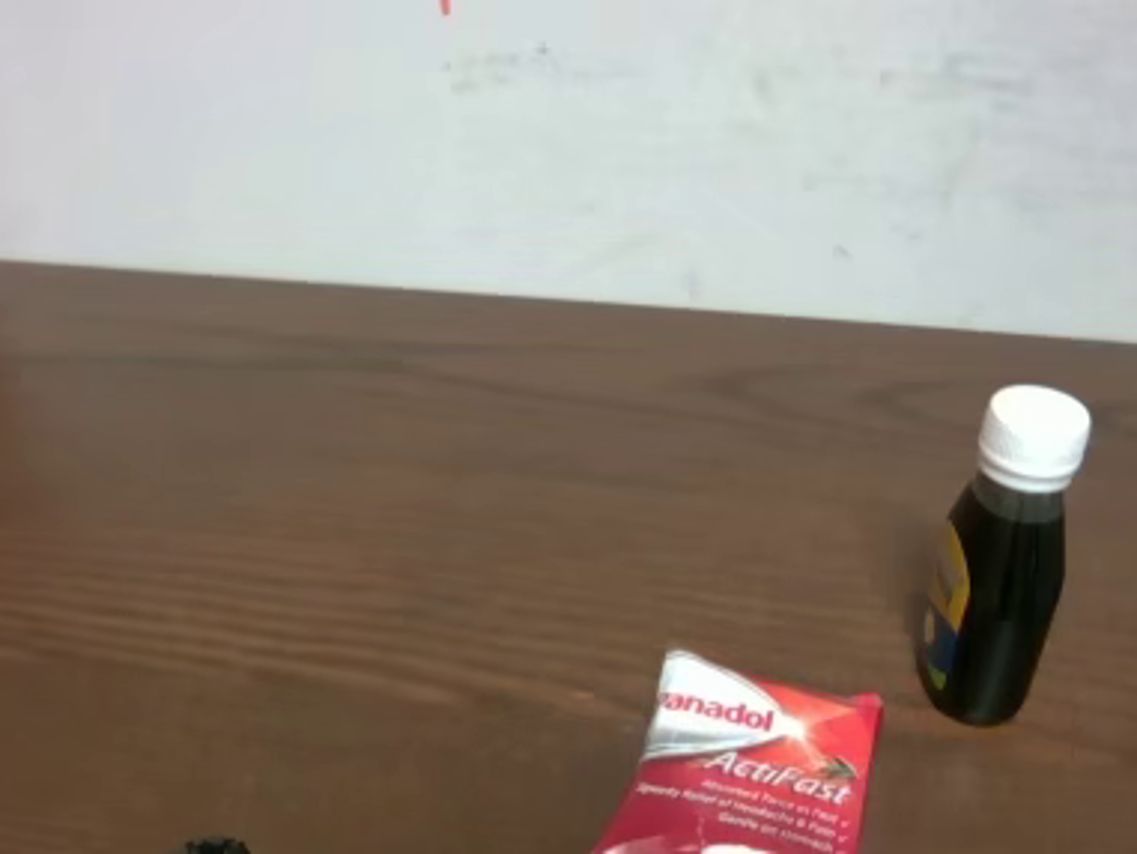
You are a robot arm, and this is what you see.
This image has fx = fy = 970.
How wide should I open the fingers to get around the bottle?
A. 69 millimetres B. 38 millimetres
B
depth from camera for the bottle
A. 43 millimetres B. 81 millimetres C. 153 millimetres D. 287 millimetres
D
